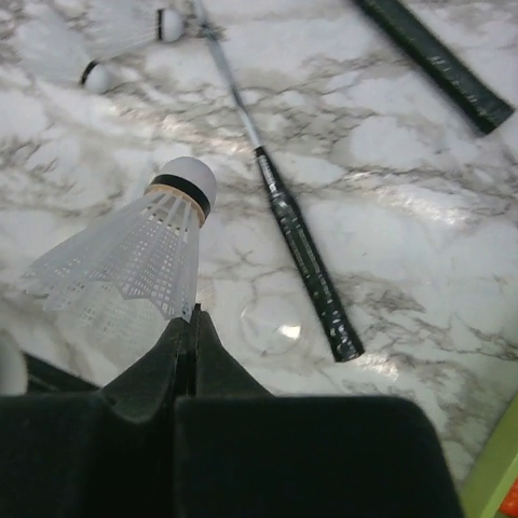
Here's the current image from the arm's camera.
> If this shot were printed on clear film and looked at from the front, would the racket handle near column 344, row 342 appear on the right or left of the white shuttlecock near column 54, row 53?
right
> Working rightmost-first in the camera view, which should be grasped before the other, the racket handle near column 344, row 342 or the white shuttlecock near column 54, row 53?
the racket handle
